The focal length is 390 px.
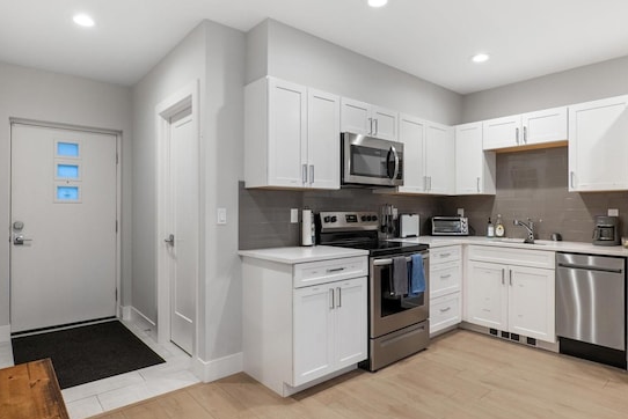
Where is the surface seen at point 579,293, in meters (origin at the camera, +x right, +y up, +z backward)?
(2.22, -0.70, -3.26)

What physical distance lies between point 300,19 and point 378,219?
200 cm

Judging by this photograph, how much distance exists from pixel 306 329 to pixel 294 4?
7.46 feet

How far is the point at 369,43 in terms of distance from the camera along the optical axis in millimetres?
3444

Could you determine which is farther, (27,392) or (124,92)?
(124,92)

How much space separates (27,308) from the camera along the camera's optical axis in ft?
13.1

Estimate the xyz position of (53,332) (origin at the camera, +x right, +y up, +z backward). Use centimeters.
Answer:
(-265, -126, -398)

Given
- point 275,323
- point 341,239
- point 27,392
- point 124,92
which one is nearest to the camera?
point 27,392

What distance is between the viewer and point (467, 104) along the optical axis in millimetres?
4905

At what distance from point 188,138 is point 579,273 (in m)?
3.53

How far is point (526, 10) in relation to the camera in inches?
113

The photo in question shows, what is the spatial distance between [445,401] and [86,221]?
397 centimetres

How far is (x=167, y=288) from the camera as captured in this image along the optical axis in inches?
147

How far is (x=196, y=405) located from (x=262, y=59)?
98.2 inches

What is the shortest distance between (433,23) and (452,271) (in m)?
2.31

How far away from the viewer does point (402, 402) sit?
8.44 ft

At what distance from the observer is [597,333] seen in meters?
3.17

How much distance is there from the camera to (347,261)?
287 cm

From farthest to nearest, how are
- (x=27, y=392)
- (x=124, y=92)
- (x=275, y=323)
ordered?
1. (x=124, y=92)
2. (x=275, y=323)
3. (x=27, y=392)

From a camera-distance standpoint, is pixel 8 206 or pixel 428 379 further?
pixel 8 206

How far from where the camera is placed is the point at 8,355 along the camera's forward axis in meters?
3.37

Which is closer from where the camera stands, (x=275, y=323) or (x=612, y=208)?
(x=275, y=323)

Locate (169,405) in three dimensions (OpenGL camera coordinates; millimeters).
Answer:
(-941, -1280, -2545)
